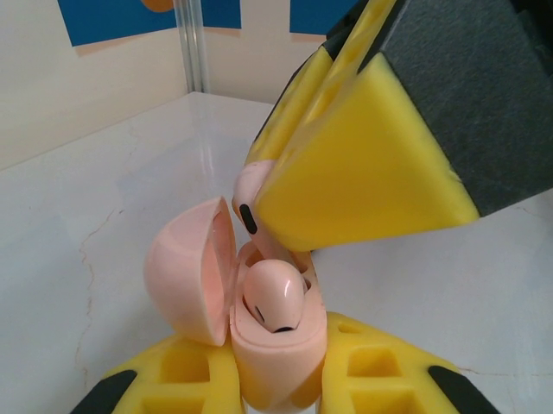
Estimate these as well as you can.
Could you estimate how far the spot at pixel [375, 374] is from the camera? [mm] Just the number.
72
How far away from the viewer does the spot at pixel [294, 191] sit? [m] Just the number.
0.067
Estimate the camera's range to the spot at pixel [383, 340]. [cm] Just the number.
7.2
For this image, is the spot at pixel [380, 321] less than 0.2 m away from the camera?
No.
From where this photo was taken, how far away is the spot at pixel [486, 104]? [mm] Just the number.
60
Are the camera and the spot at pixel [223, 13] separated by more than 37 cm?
Yes.
